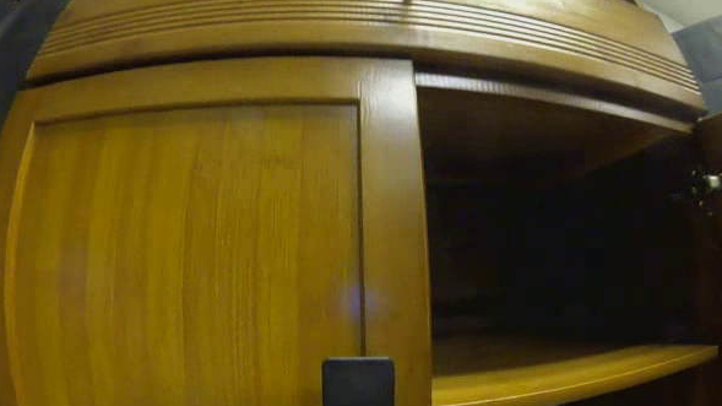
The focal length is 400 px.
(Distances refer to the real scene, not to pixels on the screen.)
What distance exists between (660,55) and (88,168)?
45.6cm

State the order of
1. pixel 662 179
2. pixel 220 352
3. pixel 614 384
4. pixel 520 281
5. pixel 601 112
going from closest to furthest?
pixel 220 352
pixel 614 384
pixel 601 112
pixel 662 179
pixel 520 281

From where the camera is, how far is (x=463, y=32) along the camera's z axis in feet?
0.767

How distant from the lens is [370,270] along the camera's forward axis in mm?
188

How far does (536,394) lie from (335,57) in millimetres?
264

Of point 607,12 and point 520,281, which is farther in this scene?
point 520,281

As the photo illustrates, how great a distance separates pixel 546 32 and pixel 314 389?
12.10 inches

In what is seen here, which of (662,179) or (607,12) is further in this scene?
(662,179)

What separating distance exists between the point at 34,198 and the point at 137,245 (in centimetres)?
8.6

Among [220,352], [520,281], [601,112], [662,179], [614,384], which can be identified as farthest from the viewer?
[520,281]

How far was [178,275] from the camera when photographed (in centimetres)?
17.9

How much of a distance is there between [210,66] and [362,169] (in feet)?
0.378

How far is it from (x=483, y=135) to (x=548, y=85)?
0.093m

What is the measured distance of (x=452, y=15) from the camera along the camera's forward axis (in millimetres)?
240

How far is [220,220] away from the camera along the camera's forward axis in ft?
0.617

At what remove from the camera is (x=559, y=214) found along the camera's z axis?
49.1 centimetres

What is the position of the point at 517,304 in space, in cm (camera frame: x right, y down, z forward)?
(22.9, 16.4, 51.9)

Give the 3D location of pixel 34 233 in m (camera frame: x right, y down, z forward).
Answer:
(-0.191, 0.014, 0.171)

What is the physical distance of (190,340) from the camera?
0.171 m

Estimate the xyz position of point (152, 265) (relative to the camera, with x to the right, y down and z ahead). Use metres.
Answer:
(-0.107, 0.034, 0.178)

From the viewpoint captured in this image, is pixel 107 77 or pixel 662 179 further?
pixel 662 179

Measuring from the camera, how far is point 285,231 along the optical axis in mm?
190

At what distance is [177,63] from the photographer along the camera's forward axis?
0.216 metres
